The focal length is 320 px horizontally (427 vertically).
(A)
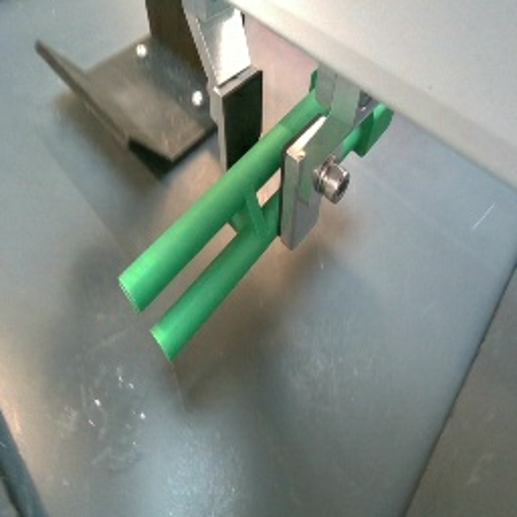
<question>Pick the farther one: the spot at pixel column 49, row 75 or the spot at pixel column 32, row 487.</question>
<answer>The spot at pixel column 49, row 75</answer>
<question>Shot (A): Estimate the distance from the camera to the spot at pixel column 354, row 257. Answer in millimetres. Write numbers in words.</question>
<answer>Two hundred two millimetres</answer>
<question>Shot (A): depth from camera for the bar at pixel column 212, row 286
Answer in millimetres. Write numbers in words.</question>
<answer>One hundred thirty-six millimetres</answer>
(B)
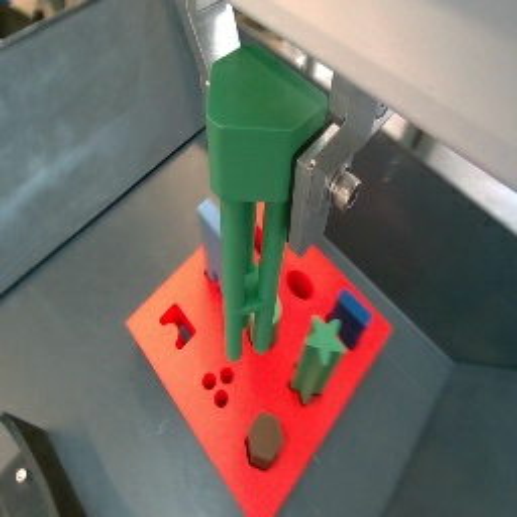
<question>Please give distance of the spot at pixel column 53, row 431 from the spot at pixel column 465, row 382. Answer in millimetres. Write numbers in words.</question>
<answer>Five hundred five millimetres</answer>
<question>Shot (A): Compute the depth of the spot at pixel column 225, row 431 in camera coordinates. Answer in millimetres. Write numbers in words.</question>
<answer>One hundred fifty-five millimetres</answer>
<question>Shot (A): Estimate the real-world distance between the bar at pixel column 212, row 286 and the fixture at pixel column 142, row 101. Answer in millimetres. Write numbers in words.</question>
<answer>One hundred seventy-three millimetres</answer>
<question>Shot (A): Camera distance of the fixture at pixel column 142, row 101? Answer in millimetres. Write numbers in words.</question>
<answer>Two hundred fifty-four millimetres</answer>
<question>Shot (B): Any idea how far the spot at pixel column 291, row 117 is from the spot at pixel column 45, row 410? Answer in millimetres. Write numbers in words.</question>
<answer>Four hundred twenty millimetres</answer>
